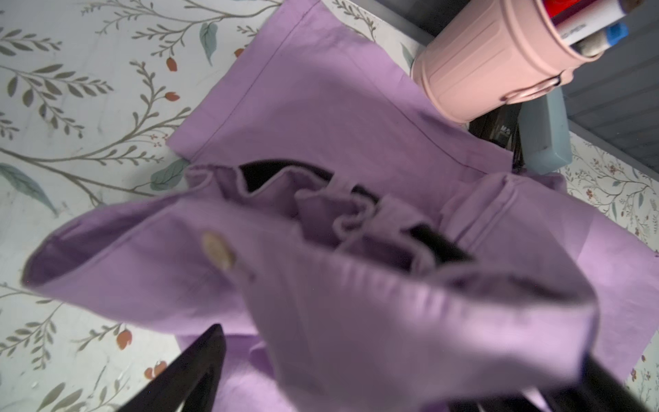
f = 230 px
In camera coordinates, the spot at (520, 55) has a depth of 6.5in.
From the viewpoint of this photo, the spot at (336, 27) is 8.8in away.
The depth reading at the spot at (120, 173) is 6.0in.
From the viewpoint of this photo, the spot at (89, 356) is 5.4in away.
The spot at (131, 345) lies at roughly 5.7in from the camera.
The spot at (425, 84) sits 9.1in from the camera.
